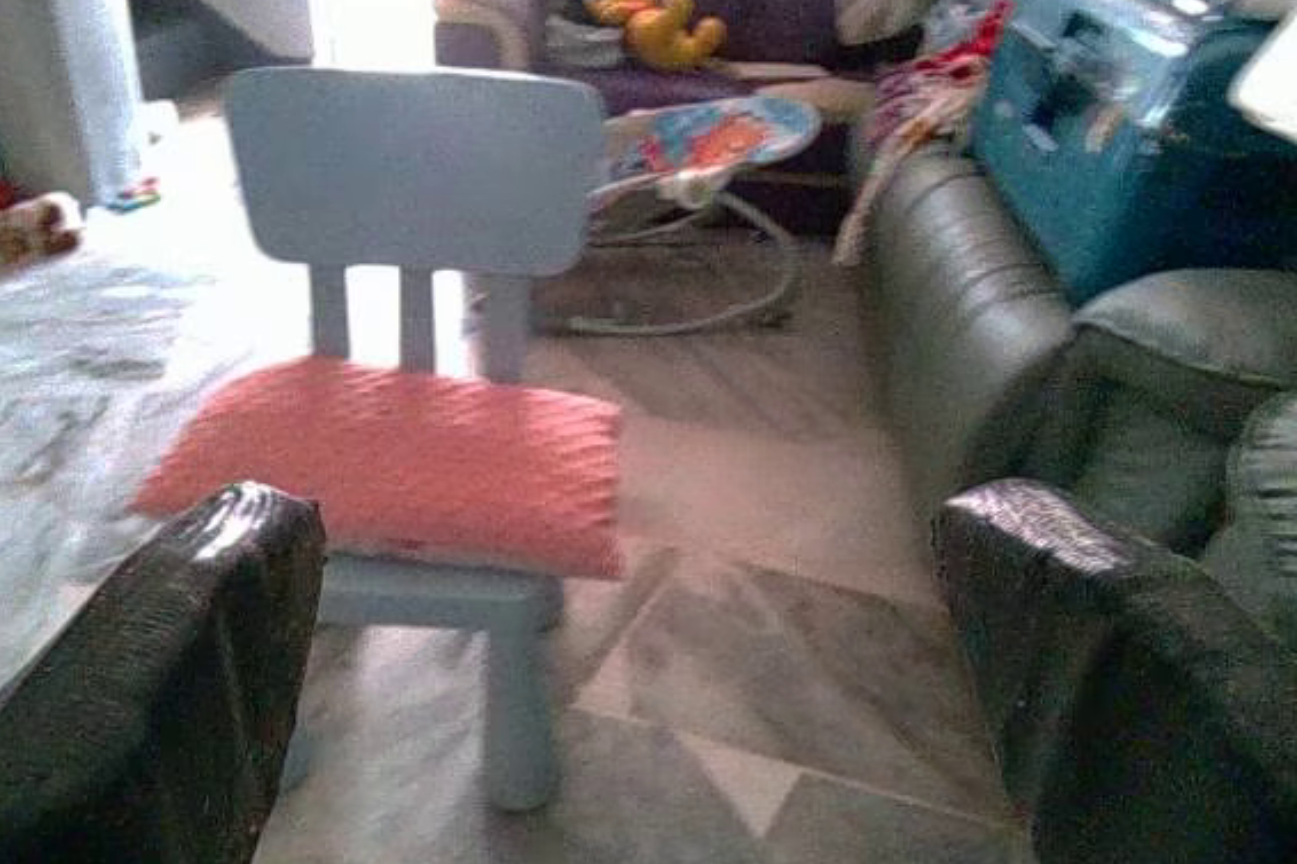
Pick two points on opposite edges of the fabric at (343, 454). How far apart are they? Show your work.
True size ≈ 39.3 cm
Edge pixels: (181, 431), (614, 495)
Size in the image = sqrt((614 - 181)^2 + (495 - 431)^2) = 438 px
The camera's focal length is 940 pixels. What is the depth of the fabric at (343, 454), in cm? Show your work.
Distance from the camera = focal length * true size / size in the image = 940 * 39.3 / 438 = 84.3 cm
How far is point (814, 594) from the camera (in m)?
1.19
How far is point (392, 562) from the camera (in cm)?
79.0
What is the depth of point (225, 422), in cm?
84.5
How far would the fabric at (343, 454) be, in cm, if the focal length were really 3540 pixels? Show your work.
Distance from the camera = focal length * true size / size in the image = 3540 * 39.3 / 438 = 317.6 cm
